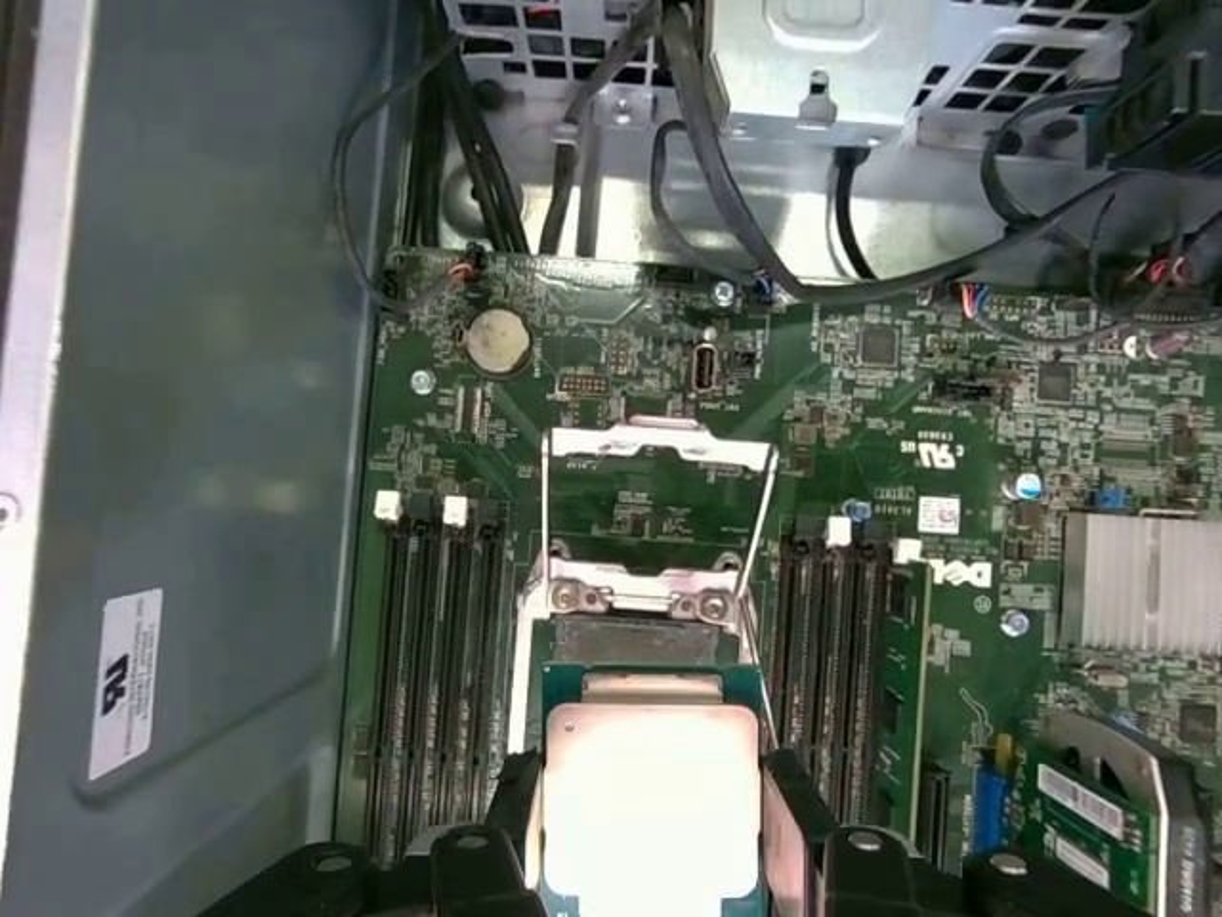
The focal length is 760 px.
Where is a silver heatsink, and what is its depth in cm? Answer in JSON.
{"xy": [1144, 583], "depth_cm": 23.1}
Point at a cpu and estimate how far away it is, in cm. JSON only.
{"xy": [650, 791], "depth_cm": 14.5}
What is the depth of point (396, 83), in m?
0.224
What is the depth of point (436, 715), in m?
0.237
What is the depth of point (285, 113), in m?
0.172
